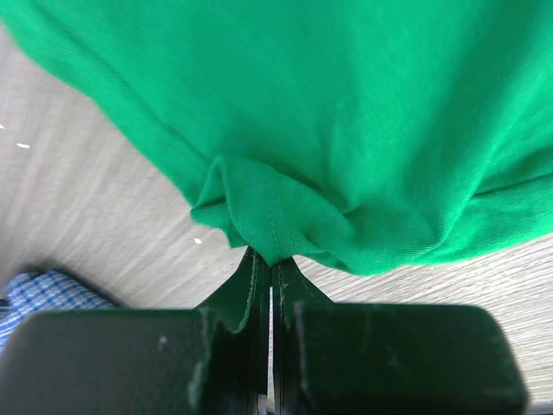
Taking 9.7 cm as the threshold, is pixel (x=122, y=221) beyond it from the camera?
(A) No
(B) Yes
B
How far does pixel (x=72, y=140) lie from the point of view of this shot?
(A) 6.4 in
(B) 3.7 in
A
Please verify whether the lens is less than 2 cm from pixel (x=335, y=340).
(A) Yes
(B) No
B
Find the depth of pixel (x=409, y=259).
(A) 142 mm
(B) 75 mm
A
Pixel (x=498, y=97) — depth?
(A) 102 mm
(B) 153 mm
A
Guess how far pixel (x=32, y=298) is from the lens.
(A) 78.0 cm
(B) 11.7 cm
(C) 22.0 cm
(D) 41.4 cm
C
